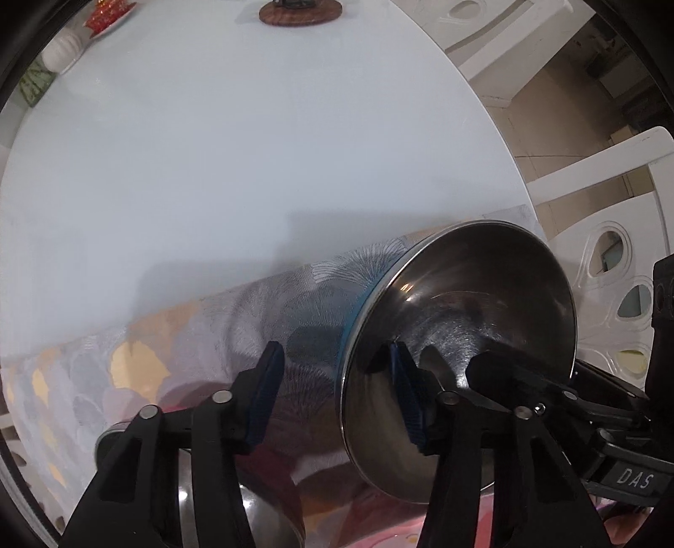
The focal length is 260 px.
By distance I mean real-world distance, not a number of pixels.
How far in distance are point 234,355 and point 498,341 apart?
150 millimetres

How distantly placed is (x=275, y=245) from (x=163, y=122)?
146 millimetres

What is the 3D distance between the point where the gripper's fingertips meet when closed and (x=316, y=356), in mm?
11

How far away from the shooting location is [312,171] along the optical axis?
0.480 ft

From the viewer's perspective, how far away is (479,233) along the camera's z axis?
106 mm

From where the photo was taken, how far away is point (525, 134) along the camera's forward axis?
949 millimetres

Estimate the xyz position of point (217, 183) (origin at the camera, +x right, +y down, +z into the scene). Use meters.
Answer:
(-0.073, -0.061, 0.141)

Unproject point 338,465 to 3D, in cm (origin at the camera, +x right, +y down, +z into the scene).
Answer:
(0.1, 11.1, 13.0)

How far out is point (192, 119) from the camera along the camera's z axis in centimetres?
14.3

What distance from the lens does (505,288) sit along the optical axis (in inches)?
4.76

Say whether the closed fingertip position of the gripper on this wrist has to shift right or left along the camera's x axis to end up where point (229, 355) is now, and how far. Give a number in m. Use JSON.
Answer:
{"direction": "left", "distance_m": 0.058}

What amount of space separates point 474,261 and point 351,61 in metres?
0.187

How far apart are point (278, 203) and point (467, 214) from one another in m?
0.121

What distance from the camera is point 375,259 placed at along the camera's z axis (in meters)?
0.140

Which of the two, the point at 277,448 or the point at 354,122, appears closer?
the point at 277,448

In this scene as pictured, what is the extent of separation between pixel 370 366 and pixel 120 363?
161 millimetres

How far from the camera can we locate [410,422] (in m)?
0.076

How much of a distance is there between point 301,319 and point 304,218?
5.6 cm

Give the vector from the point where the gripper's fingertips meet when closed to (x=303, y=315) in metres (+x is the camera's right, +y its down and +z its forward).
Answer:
(-0.017, -0.018, 0.003)

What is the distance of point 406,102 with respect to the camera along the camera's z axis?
159 mm

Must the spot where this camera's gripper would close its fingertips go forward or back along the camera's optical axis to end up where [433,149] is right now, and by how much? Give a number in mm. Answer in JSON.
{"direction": "forward", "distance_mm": 26}

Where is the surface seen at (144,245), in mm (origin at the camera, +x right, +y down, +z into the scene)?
(-123, -23, 133)

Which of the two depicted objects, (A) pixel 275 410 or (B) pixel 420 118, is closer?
(A) pixel 275 410

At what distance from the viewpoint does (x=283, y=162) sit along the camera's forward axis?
145 millimetres

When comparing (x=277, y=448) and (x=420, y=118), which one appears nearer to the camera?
(x=277, y=448)
